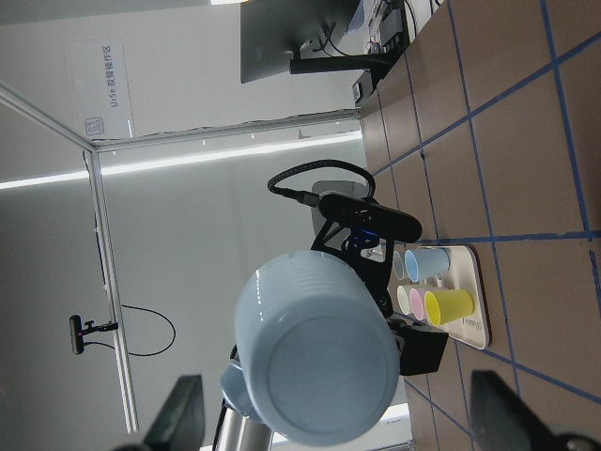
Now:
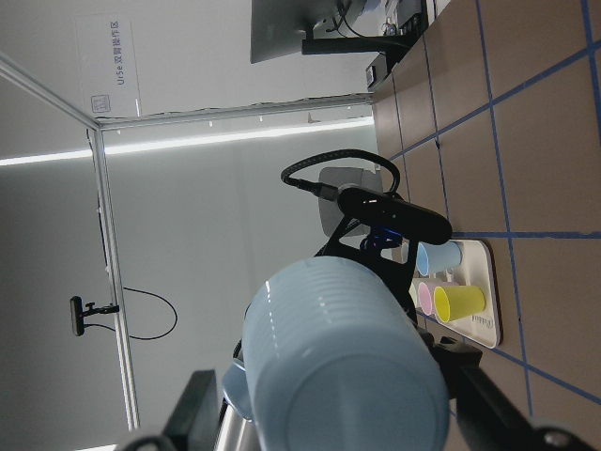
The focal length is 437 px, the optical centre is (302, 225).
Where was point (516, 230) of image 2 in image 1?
[498, 234]
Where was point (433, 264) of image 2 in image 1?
[423, 270]
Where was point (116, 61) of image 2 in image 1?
[109, 84]
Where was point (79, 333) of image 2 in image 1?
[79, 351]
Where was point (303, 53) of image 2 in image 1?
[291, 72]
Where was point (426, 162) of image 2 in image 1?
[413, 172]
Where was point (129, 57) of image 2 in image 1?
[121, 80]
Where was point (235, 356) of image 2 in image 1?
[232, 357]
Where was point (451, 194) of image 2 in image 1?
[437, 202]
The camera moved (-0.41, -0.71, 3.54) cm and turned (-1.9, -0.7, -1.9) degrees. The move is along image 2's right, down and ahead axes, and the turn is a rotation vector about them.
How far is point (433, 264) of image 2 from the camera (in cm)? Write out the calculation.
In image 1: (423, 270)
Lens distortion: small
With the camera's turn undone = (423, 270) rotated by (1.9, 0.7, 1.9) degrees = (427, 260)
Parallax in x = 427 - 433 = -6 px, too small to triangulate
Depth ~ 97.8 cm
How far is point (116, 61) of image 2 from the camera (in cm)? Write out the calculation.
In image 1: (109, 84)
Lens distortion: small
With the camera's turn undone = (109, 84) rotated by (1.9, 0.7, 1.9) degrees = (118, 62)
Parallax in x = 118 - 116 = 2 px, too small to triangulate
Depth ~ 251.5 cm
